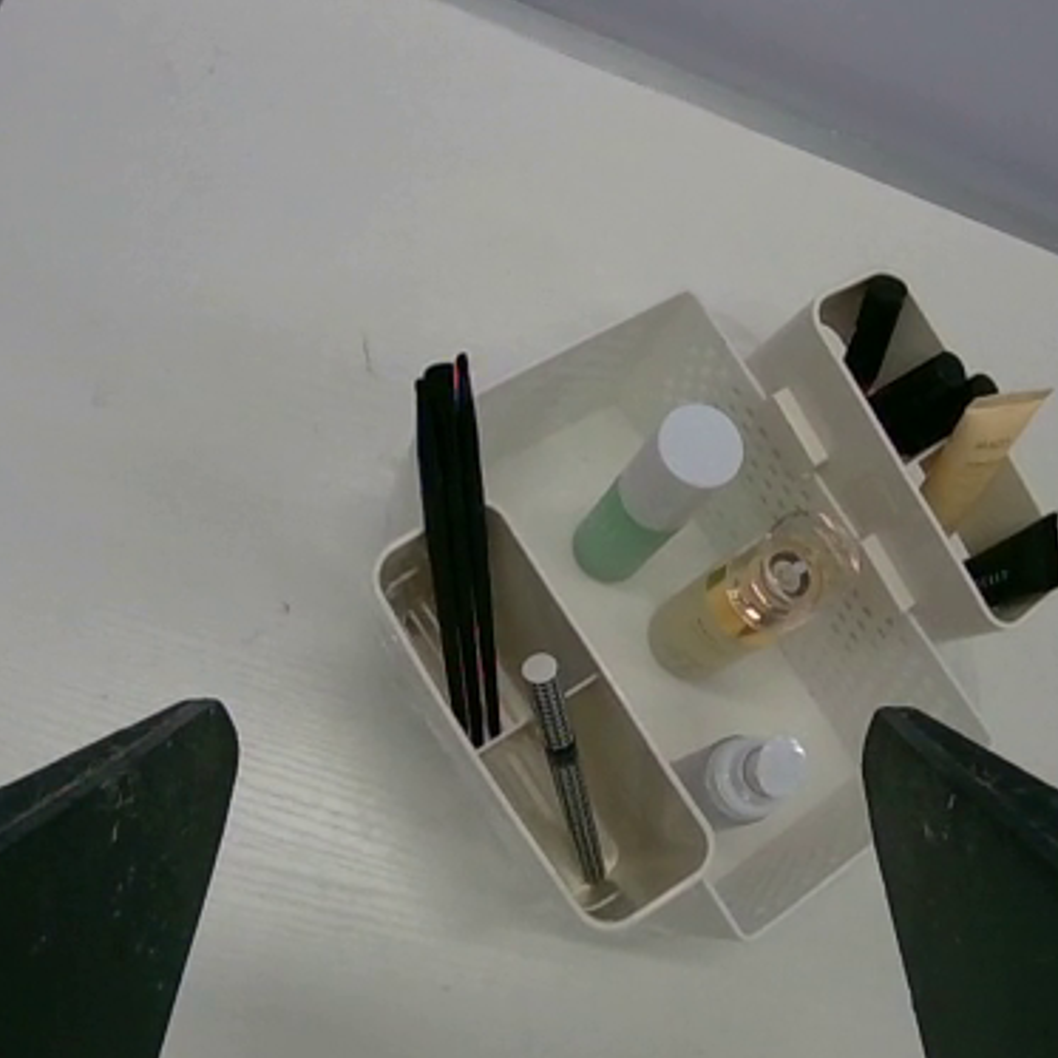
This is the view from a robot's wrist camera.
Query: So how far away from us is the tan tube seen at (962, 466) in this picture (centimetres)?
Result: The tan tube seen at (962, 466) sits about 36.8 cm away.
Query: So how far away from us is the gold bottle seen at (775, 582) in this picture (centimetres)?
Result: The gold bottle seen at (775, 582) sits about 37.9 cm away.
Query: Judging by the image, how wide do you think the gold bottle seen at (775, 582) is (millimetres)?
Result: Around 32 mm, I'd say.
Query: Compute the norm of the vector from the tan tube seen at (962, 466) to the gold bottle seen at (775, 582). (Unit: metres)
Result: About 0.073 m, straight-line.
